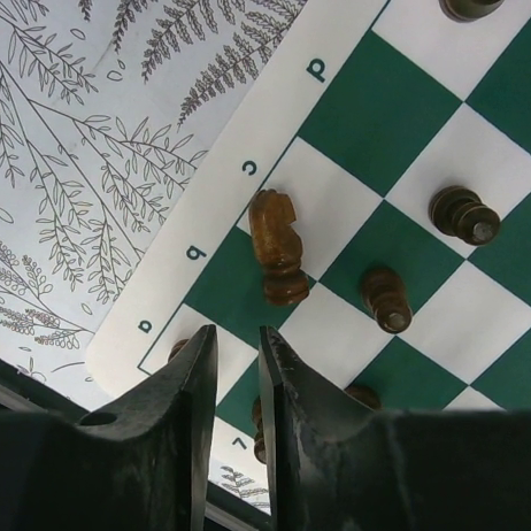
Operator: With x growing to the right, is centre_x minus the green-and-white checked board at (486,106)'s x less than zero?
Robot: Yes.
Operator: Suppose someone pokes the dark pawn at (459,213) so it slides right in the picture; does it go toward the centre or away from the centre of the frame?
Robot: Away from the centre.
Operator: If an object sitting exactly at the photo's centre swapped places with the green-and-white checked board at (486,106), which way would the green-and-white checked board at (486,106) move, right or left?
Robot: Left.
